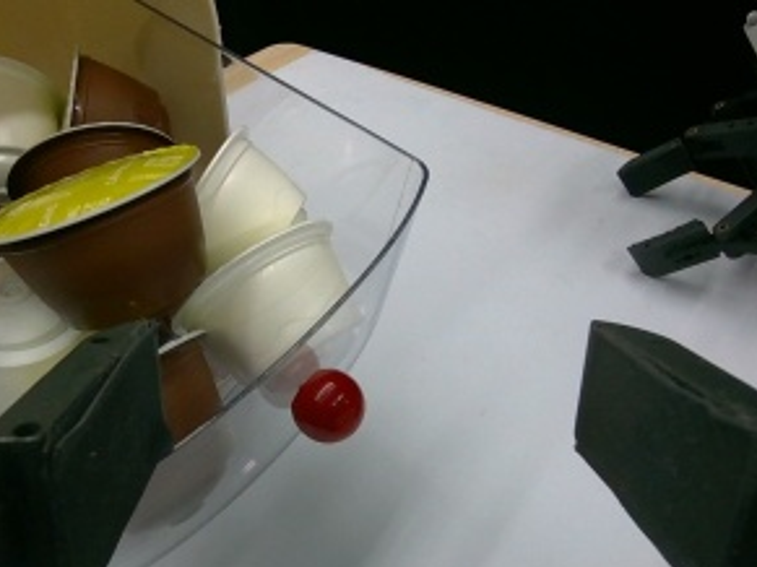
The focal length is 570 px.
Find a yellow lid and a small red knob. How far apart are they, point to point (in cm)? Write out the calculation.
Yellow lid: pixel (89, 196), depth ≈ 11.6 cm
Small red knob: pixel (329, 404), depth ≈ 13.2 cm
Difference in the image plane ≈ 6.7 cm
Depth difference = 13.2 − 11.6 = 1.6 cm
Total distance = √(difference in the image plane² + depth difference²) = √(6.7² + 1.6²) = 6.9 cm
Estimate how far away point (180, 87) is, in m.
0.191
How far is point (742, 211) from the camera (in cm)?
28.5
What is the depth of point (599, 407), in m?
0.091
